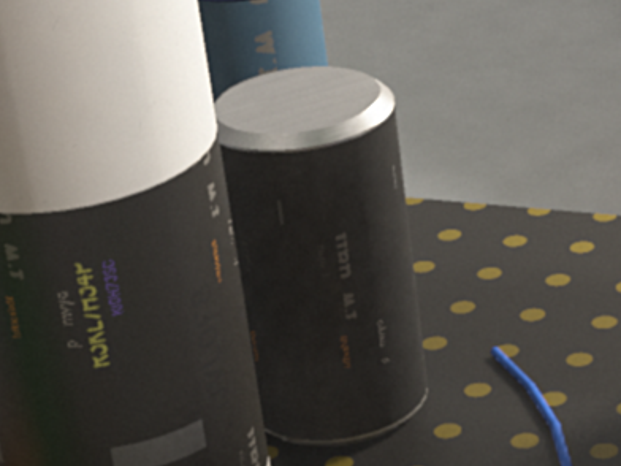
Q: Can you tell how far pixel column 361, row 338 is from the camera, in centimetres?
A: 77.9cm
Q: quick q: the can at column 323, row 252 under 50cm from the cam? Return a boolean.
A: false
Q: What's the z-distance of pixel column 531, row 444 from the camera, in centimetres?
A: 78.4cm
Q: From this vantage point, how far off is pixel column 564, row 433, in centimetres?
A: 78.8cm
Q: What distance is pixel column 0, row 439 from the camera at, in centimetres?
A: 68.2cm
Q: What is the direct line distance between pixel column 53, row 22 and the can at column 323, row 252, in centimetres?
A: 18.0cm
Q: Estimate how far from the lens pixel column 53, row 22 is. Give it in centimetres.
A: 61.0cm
